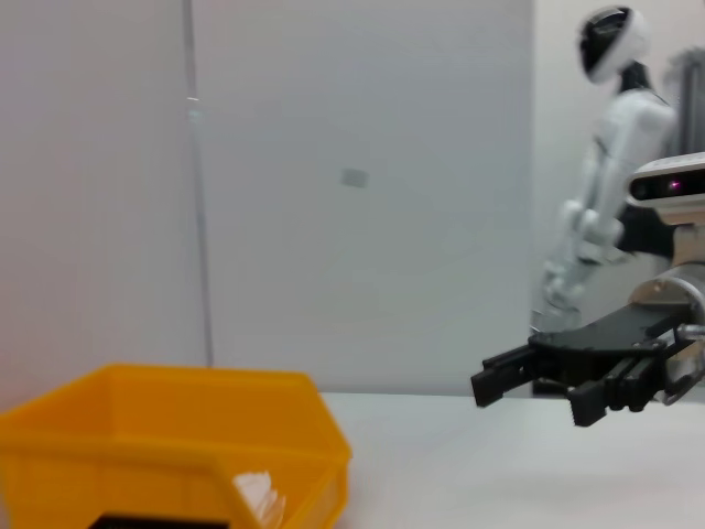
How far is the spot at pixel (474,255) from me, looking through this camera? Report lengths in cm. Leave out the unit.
78.7
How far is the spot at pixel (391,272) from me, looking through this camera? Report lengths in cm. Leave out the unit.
80.9
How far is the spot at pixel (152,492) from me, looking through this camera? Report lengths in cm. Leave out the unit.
41.7
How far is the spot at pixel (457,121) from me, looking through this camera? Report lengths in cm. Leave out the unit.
76.6
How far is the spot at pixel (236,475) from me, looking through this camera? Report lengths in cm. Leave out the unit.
53.5
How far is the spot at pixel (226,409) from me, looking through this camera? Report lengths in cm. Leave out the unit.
53.8
